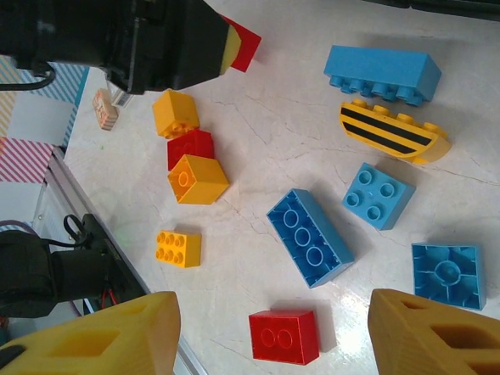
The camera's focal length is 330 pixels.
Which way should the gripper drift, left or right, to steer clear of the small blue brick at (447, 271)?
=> left
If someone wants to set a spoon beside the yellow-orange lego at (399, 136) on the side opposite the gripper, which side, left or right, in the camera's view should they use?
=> right
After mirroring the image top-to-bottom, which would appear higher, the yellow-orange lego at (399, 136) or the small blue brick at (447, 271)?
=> the small blue brick
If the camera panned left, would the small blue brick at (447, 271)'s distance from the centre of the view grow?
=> yes
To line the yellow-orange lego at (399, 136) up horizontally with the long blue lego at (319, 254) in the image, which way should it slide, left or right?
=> left
